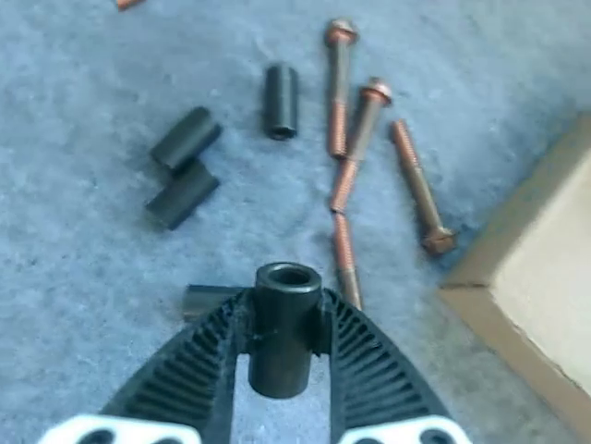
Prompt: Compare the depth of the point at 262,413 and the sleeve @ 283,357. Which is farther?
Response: point at 262,413

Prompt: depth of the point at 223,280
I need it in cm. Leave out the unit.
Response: 20.7

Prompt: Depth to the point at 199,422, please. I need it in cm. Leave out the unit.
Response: 7.8

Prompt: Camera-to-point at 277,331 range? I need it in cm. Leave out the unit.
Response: 11.5

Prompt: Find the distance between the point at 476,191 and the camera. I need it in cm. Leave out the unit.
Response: 23.4

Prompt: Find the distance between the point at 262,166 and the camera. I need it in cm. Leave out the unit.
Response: 22.0

